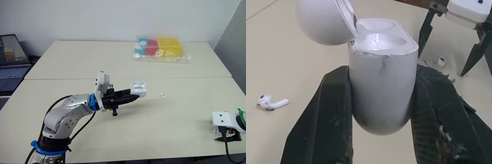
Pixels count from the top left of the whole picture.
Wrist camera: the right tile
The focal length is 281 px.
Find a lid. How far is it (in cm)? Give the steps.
Location: (325, 8)
Edge pixels: (299, 25), (348, 0)
Apparent size = sqrt((348 - 299)^2 + (25 - 0)^2) = 55 px
Actual size ≈ 1.6 cm
Distance from the camera = focal length * actual size / apparent size = 281 * 1.6 / 55 = 8.2 cm
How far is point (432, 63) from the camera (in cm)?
41.6
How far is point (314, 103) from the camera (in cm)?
7.3
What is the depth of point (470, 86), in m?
0.387
